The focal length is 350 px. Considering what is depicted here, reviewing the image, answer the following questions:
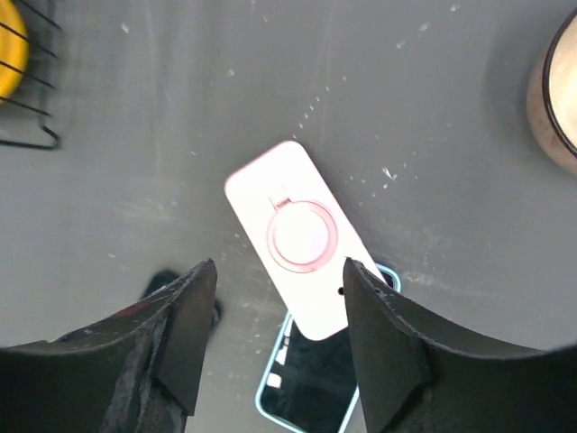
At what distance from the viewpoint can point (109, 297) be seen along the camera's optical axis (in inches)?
12.75

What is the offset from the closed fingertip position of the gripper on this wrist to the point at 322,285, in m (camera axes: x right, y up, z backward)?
(0.030, -0.030, -0.121)

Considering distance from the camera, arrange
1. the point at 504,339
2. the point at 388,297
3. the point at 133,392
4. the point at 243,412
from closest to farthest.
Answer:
the point at 133,392 < the point at 388,297 < the point at 504,339 < the point at 243,412

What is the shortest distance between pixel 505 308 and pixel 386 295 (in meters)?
0.225

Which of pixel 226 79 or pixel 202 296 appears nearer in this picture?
pixel 202 296

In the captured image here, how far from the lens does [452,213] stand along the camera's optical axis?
0.280 metres

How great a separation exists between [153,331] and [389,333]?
0.055 m

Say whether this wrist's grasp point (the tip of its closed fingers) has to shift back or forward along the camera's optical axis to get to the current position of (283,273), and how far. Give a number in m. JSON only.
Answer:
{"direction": "forward", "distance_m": 0.129}

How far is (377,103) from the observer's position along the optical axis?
0.950ft

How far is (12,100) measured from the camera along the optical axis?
1.090ft

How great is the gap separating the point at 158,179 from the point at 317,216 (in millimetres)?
150

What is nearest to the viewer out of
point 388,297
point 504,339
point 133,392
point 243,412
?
point 133,392

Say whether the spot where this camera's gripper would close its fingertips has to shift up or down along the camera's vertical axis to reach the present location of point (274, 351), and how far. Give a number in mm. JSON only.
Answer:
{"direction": "down", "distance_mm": 88}

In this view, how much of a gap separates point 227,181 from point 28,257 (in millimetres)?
215

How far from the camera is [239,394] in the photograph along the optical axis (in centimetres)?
30.5

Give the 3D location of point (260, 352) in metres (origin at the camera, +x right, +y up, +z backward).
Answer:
(-0.024, -0.114, -0.302)

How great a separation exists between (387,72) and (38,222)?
34.7 centimetres

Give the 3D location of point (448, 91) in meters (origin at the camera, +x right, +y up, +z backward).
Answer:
(0.129, 0.103, -0.281)

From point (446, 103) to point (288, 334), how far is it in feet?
0.742

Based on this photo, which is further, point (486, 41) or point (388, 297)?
point (486, 41)

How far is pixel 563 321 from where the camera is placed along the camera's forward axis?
267mm

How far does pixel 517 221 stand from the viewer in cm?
27.3

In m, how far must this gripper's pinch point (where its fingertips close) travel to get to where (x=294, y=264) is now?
0.127

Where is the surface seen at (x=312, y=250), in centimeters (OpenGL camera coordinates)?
(1.8, -2.4, -27.4)

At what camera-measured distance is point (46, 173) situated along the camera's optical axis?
334 millimetres

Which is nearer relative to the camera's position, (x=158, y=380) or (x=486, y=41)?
(x=158, y=380)

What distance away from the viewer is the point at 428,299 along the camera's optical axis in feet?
0.925
